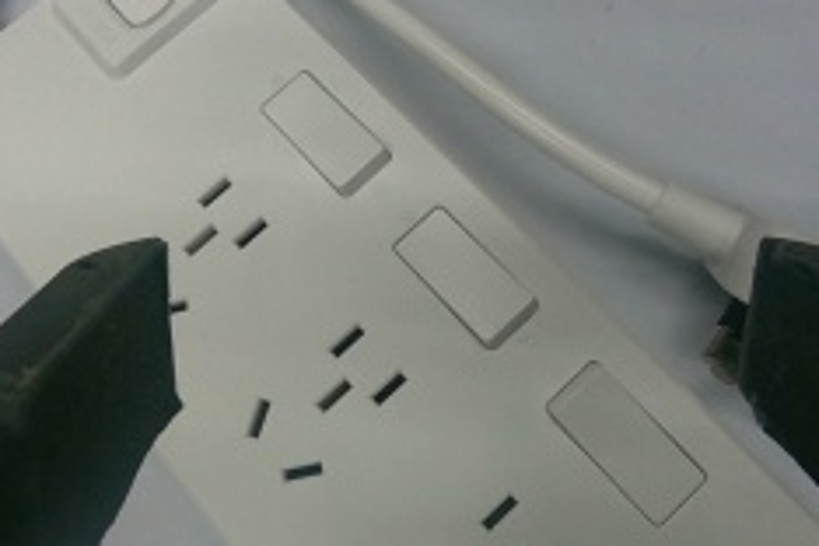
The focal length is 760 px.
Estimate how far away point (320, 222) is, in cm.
16.1
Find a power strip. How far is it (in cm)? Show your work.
Position in the image: (474, 488)
Opposite edges: (219, 531), (519, 231)
Apparent size = sqrt((519 - 219)^2 + (531 - 231)^2) = 424 px
Actual size: about 8.3 cm
Distance from the camera = focal length * actual size / apparent size = 760 * 8.3 / 424 = 14.9 cm
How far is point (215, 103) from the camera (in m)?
0.170
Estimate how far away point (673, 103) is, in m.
0.187
